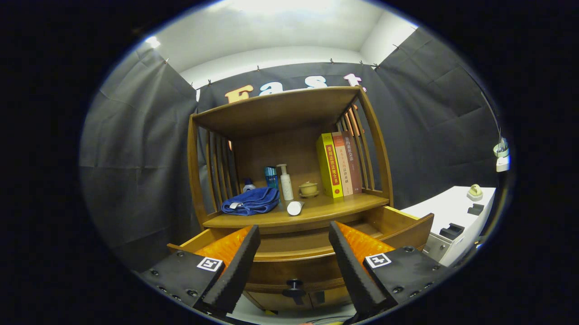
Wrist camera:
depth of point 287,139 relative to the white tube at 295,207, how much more 12.2 inches
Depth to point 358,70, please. 45.0 inches
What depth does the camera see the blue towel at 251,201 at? 18.7 inches
